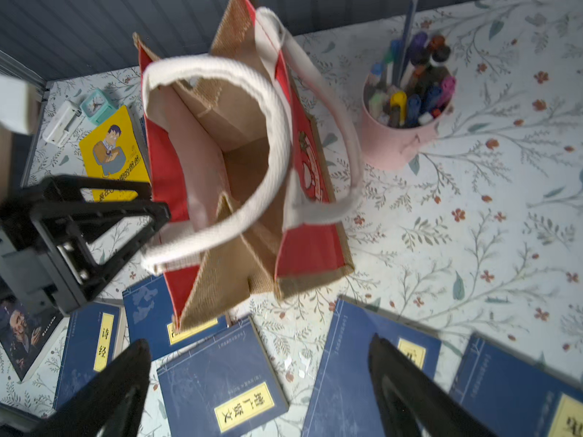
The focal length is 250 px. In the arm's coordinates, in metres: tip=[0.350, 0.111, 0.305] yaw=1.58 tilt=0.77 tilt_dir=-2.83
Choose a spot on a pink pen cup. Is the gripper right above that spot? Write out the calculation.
Pink pen cup: pixel (398, 139)
Where the gripper would land: (320, 304)
Gap right in the image ≈ 0.107 m
Gap up in the image ≈ 0.178 m
Image right, in the arm's axes = (cos(yaw), sin(yaw)) = (cos(1.58), sin(1.58)) = (-0.009, 1.000)
Image up, in the arm's axes = (-sin(yaw), cos(yaw)) = (-1.000, -0.009)
Move = gap right * image right + gap up * image up = 0.107 * (-0.009, 1.000) + 0.178 * (-1.000, -0.009) = (-0.179, 0.105) m
Target = tip + move = (0.350, 0.111) + (-0.179, 0.105) = (0.171, 0.216) m
Length of the move = sqrt((-0.179)^2 + 0.105^2) = 0.208 m
Lined up (within 0.02 m)? 0.208 >= 0.02, so no
